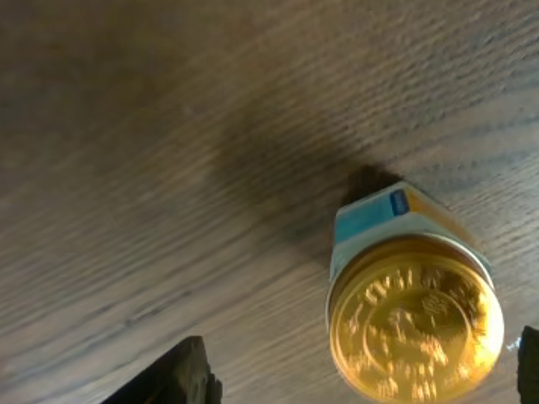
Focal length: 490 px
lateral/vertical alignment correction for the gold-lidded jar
0.6 inches right, 0.1 inches up

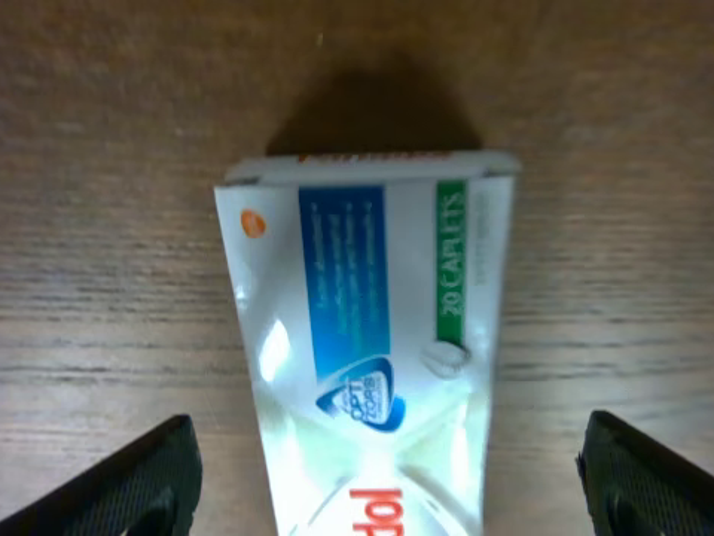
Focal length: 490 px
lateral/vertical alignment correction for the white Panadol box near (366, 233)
0.2 inches left, 1.6 inches up

